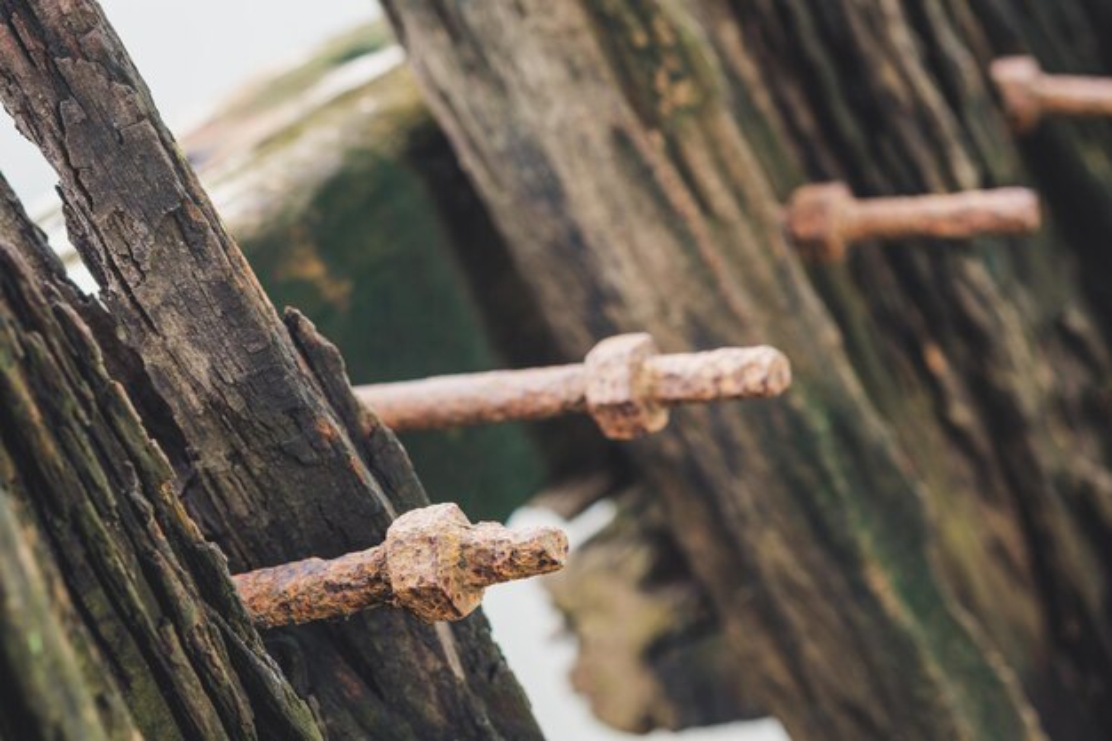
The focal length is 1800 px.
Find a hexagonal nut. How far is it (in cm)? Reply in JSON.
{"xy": [430, 564], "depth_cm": 58.2}
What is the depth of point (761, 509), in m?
0.96
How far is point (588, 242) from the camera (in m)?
0.91
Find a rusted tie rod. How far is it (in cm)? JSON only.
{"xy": [587, 388], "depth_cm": 74.1}
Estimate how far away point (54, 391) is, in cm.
54.3
